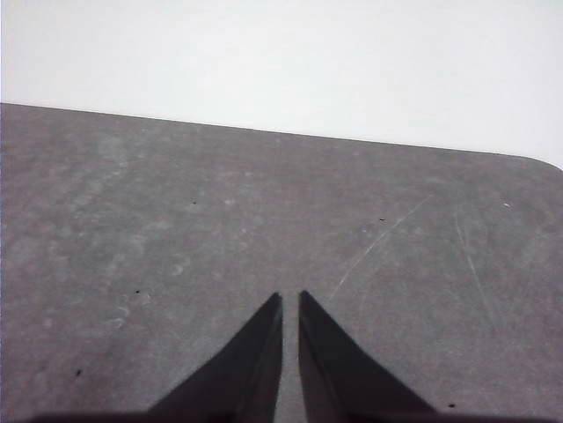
Report the depth value at pixel (100,21). Round it.
The depth is 62 centimetres.

Report the depth value at pixel (208,263). Round it.
The depth is 37 centimetres.

Report the depth value at pixel (212,133). Round it.
The depth is 68 centimetres.

Report the depth value at pixel (339,233). Round it.
The depth is 45 centimetres.

Report the depth value at pixel (402,48). Round it.
The depth is 65 centimetres.

Report the depth value at pixel (361,158). Round it.
The depth is 66 centimetres.

Estimate depth: pixel (228,72). Round it.
About 67 centimetres.

